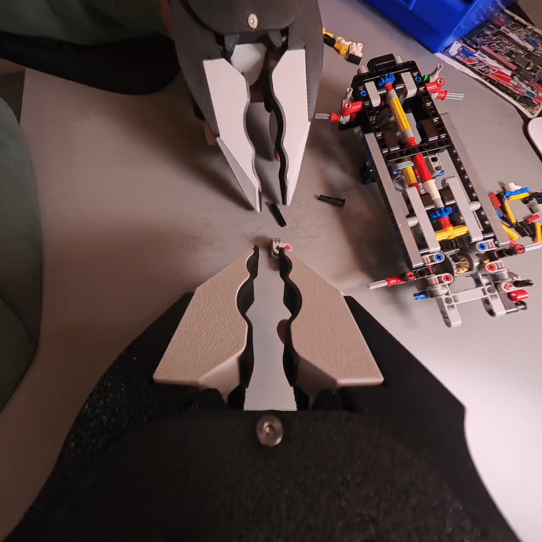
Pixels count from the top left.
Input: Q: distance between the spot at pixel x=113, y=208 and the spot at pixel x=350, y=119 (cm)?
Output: 22.6
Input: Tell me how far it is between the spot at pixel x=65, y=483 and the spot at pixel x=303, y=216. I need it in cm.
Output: 20.5
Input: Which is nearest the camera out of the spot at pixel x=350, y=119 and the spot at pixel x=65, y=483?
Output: spot at pixel x=65, y=483
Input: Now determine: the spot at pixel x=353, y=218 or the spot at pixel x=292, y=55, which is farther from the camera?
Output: spot at pixel x=353, y=218
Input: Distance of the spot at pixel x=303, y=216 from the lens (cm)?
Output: 21.3
